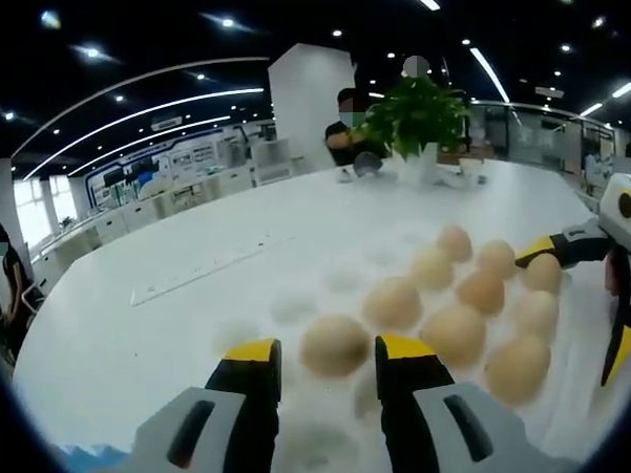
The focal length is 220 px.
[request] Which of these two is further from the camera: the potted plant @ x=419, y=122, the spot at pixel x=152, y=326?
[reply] potted plant @ x=419, y=122
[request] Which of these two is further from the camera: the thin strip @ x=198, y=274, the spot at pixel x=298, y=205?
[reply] spot at pixel x=298, y=205
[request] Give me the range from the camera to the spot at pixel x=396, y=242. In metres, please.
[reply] 0.237
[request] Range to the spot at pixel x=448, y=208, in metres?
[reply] 0.398
